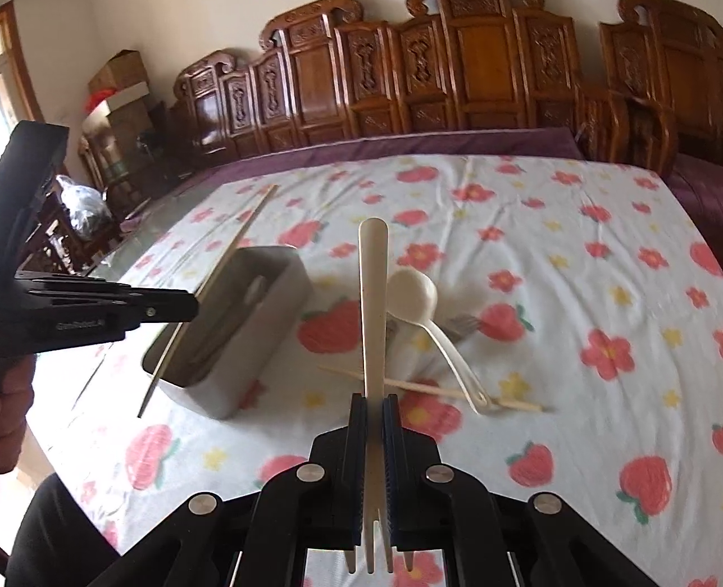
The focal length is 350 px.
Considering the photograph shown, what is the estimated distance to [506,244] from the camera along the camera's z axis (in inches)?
15.63

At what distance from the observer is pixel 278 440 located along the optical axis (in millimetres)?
271

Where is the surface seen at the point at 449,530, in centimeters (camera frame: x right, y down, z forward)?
(1.8, 4.8, 5.6)

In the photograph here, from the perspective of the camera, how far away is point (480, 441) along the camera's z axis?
22.9 cm

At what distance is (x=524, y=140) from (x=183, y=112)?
1.81 meters

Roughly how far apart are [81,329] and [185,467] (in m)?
0.22

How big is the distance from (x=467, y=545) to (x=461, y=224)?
44.3cm

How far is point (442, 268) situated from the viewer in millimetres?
389

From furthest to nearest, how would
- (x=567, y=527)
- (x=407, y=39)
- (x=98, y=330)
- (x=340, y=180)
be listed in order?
(x=407, y=39)
(x=340, y=180)
(x=98, y=330)
(x=567, y=527)

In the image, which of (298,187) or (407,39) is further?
(407,39)

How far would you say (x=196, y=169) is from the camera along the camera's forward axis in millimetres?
1810

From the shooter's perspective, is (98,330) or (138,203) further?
(138,203)

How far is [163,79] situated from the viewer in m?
1.58

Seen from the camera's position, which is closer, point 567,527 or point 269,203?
point 567,527

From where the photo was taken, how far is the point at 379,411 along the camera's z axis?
4.37 inches

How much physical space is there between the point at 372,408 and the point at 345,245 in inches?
15.12

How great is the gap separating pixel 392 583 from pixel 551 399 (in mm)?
184

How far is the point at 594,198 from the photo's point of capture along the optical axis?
0.44m

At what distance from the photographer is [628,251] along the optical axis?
33.5 cm

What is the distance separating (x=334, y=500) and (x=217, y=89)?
6.480 ft

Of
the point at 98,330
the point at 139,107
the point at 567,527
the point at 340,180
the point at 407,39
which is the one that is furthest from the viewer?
the point at 139,107

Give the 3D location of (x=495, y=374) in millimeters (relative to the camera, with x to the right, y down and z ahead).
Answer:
(112, 67, 269)

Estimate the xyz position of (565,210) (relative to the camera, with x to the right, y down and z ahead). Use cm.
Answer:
(29.2, -12.5, 42.7)
